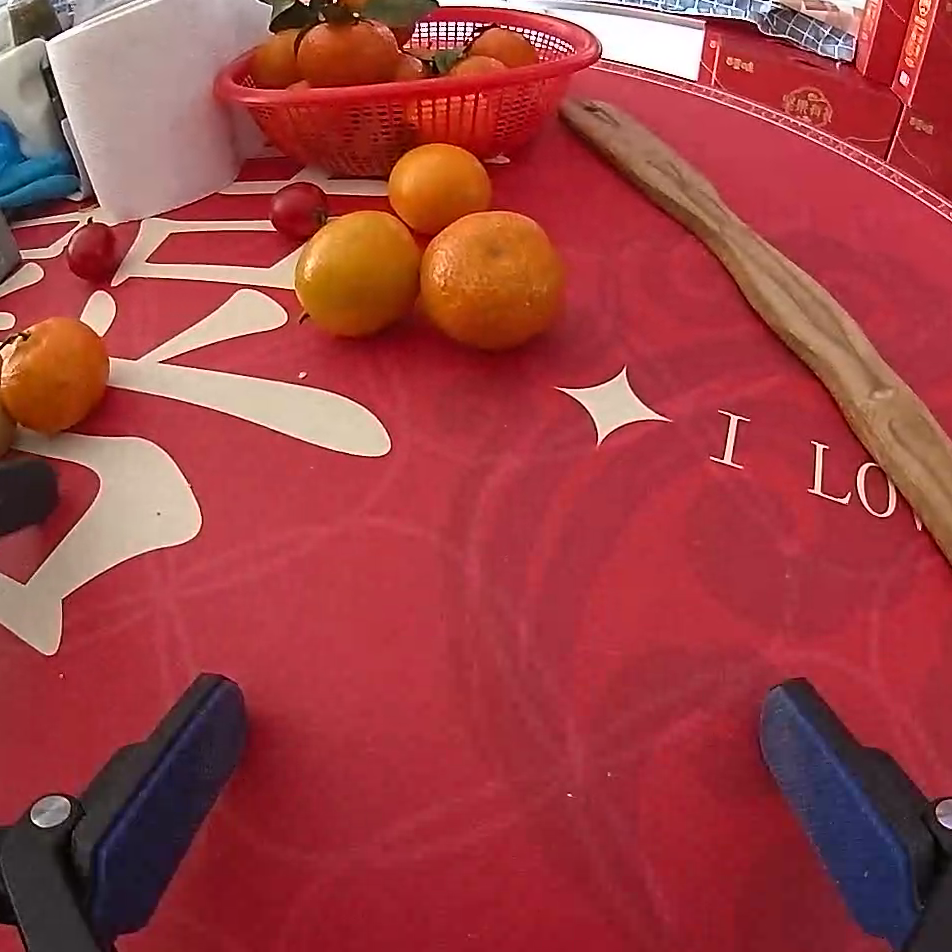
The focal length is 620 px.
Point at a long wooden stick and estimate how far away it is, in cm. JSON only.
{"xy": [891, 422], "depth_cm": 14.6}
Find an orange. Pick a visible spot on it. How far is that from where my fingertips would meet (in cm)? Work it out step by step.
Where the fingertips would meet: pixel (505, 673), depth ≈ 12.9 cm
Orange: pixel (491, 273), depth ≈ 14.4 cm
Ahead = object depth − fingertip depth = 14.4 − 12.9 = 1.5 cm
Right of the fingertips ≈ -0.3 cm
Down from the fingertips ≈ -9.3 cm
Distance = √(ahead² + right² + down²) = √(1.5² + (-0.3)² + (-9.3)²) = 9.4 cm
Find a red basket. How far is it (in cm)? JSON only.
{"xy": [341, 129], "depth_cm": 19.6}
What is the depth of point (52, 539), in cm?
13.4
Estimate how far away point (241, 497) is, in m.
0.141
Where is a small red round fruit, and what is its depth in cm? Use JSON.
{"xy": [296, 205], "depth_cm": 19.2}
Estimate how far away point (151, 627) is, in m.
0.122
